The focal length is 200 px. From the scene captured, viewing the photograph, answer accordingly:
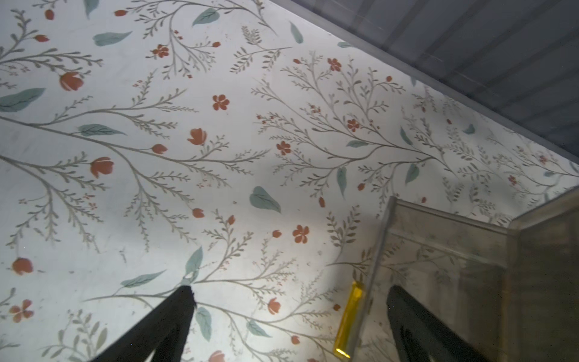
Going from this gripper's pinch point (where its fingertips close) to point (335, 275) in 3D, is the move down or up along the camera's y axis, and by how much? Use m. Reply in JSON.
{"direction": "down", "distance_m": 0.033}

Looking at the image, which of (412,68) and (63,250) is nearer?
(63,250)

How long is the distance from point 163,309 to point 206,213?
0.326ft

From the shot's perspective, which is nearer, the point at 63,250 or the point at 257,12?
the point at 63,250

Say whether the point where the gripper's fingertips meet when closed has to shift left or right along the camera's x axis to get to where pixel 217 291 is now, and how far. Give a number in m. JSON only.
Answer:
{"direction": "left", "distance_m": 0.057}

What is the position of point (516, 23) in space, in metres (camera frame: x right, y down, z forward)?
(0.267, -0.172, 0.238)

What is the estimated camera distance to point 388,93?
260mm

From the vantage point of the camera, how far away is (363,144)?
0.762 ft

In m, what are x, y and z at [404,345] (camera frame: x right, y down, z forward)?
(0.047, 0.063, 0.082)

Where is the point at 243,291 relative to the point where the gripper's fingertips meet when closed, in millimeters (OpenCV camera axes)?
(-37, 35, 71)

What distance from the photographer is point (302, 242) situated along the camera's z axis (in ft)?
0.616

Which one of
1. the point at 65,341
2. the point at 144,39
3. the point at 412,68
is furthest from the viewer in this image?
the point at 412,68

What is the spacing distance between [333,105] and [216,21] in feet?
0.493

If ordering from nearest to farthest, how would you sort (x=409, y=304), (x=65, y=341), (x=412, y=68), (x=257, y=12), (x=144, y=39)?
1. (x=409, y=304)
2. (x=65, y=341)
3. (x=144, y=39)
4. (x=257, y=12)
5. (x=412, y=68)

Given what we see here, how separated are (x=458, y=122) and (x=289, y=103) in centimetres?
24.8

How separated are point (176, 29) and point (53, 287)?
22.2 cm

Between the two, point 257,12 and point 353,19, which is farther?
point 353,19

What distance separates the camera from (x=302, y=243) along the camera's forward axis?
0.188 meters

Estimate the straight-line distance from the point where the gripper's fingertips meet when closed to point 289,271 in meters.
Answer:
0.087

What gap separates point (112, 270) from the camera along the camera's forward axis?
146mm

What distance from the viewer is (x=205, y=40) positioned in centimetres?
20.7

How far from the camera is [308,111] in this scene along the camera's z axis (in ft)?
0.727

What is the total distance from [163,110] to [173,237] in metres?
0.104

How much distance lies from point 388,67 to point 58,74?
1.120ft

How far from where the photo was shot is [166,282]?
15.3 centimetres

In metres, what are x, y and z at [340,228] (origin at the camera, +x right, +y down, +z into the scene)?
(0.051, 0.044, 0.201)

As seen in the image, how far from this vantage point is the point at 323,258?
19.0 centimetres
